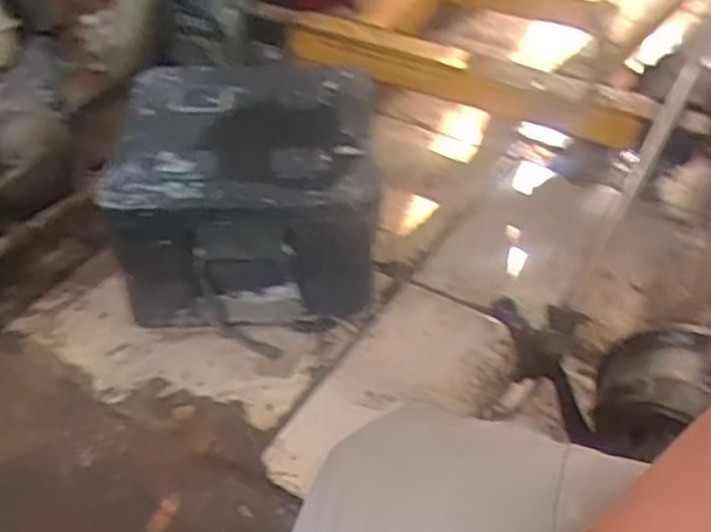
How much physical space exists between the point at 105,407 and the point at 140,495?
165 mm

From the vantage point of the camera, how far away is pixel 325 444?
3.177ft

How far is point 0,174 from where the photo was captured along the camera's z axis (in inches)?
42.32

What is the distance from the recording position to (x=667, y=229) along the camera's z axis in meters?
1.214

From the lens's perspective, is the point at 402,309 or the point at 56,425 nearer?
the point at 56,425

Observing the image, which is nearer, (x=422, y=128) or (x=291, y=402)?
(x=291, y=402)

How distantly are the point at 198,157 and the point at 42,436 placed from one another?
40.2 cm

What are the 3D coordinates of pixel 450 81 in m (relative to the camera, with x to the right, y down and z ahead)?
(0.169, -0.328, 1.360)

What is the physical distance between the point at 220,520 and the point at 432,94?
0.877 m

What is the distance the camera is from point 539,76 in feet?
4.056

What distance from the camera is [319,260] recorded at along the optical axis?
1075 mm

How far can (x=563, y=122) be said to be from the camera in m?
1.316

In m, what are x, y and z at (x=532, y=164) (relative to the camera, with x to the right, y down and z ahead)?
(0.331, -0.190, 1.430)

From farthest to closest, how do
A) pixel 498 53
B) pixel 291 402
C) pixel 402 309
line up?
1. pixel 498 53
2. pixel 402 309
3. pixel 291 402

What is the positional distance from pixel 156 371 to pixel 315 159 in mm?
363

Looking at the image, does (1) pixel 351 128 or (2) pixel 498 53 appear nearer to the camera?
(1) pixel 351 128

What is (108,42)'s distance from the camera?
1458 millimetres

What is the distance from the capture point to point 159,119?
1109mm

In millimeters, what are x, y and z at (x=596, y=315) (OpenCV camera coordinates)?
(359, 73, 1143)

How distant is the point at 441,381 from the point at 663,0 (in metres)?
0.991

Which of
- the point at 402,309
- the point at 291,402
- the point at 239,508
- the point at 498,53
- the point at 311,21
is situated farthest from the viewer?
the point at 498,53

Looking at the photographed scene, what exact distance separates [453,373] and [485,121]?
0.577 metres

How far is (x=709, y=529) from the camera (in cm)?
28.6
